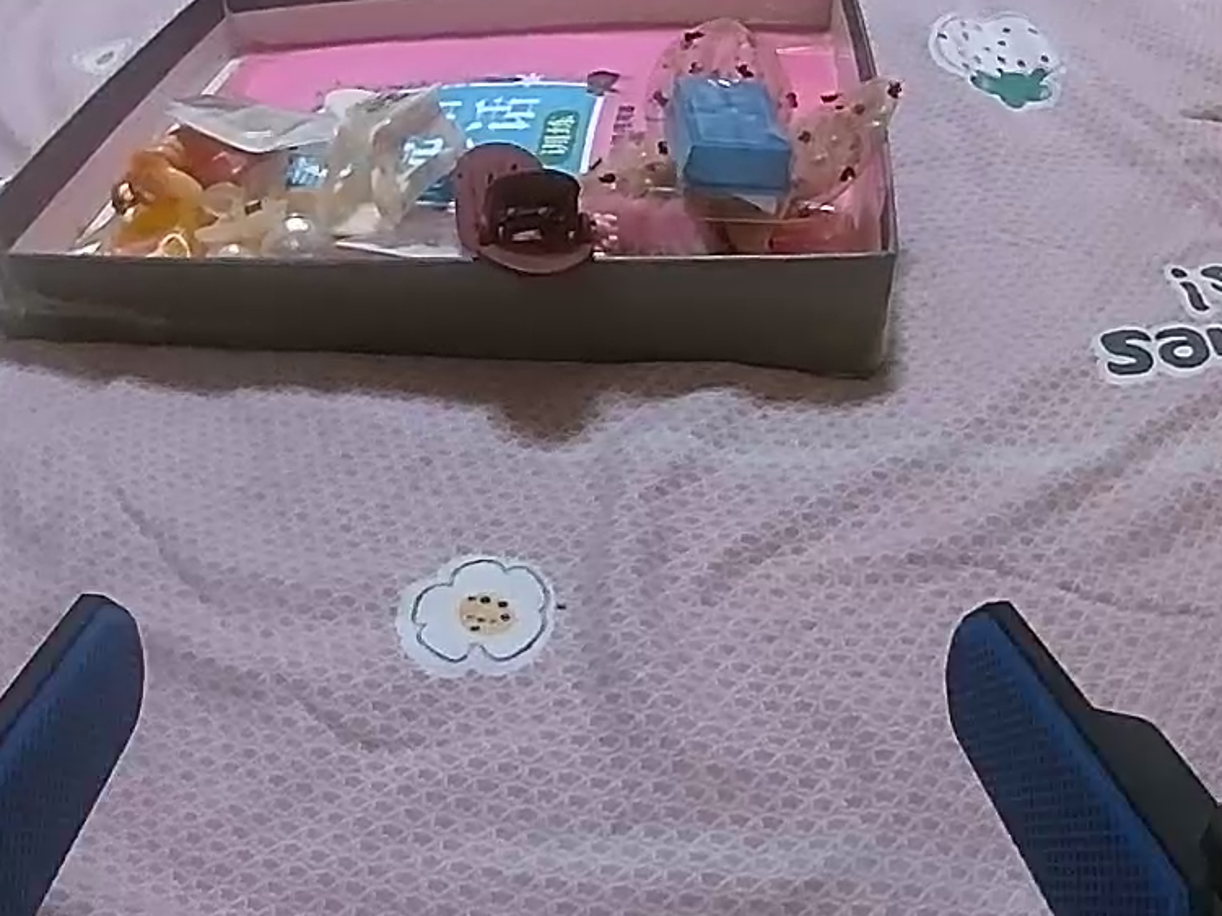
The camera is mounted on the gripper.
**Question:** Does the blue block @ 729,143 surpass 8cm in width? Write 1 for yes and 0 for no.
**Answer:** 0

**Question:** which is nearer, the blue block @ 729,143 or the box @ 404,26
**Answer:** The blue block.

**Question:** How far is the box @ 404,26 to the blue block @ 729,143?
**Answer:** 24.6cm.

